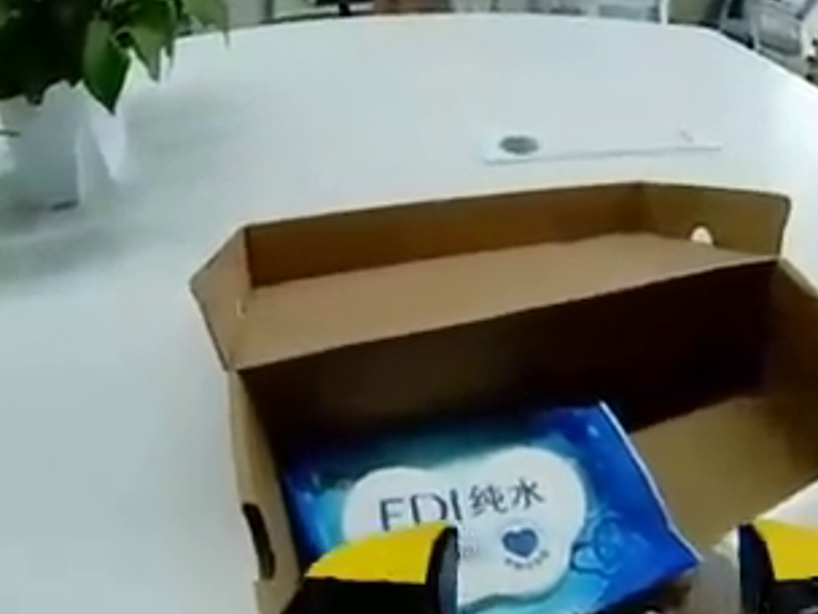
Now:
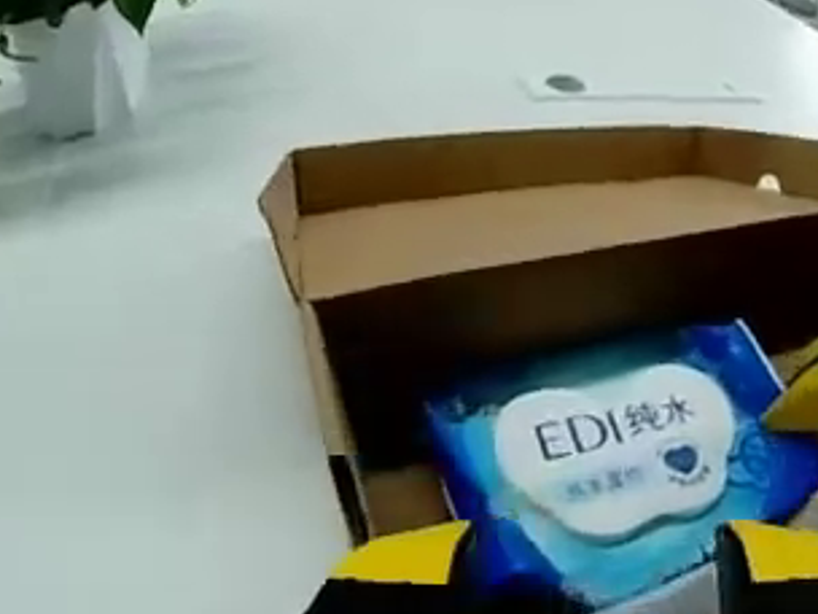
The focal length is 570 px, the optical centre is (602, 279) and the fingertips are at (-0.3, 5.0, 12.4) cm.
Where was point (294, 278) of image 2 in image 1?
[225, 349]
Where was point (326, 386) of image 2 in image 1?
[246, 450]
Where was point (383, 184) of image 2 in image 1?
[331, 254]
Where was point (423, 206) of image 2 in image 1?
[368, 274]
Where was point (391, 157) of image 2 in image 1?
[340, 229]
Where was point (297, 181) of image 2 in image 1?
[248, 255]
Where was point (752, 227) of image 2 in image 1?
[679, 281]
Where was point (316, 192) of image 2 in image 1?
[267, 264]
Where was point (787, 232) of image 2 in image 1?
[712, 284]
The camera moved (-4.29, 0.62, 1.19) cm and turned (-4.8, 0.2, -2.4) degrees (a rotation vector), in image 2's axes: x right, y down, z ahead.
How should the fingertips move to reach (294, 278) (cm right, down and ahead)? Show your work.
Same point in image 1: (225, 349)
Lens distortion: too large to triangulate
Depth by eye ~ 18.0 cm
Right of the camera ~ -10.9 cm
Down from the camera ~ 0.0 cm
From the fingertips = (right, down, depth) - fingertips = (-10.9, 0.0, 18.0) - (-0.3, 5.0, 12.4) = (-10.6, -5.0, 5.6) cm
Between the fingers? no
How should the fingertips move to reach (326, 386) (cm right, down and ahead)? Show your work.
Same point in image 1: (246, 450)
Lens distortion: too large to triangulate
Depth by eye ~ 15.8 cm
Right of the camera ~ -8.5 cm
Down from the camera ~ 3.3 cm
From the fingertips = (right, down, depth) - fingertips = (-8.5, 3.3, 15.8) - (-0.3, 5.0, 12.4) = (-8.2, -1.7, 3.4) cm
Between the fingers? no
